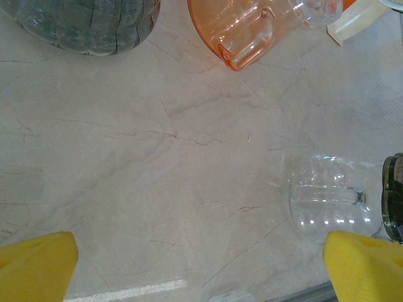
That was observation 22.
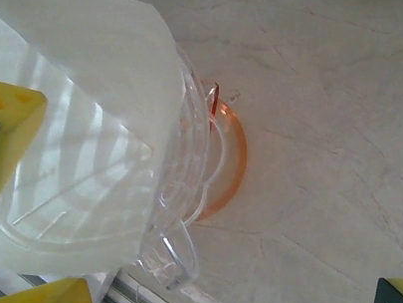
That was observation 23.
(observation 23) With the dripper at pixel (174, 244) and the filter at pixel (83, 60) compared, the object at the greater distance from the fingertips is the dripper.
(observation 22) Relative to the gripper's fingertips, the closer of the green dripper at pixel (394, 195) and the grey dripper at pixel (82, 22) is the grey dripper.
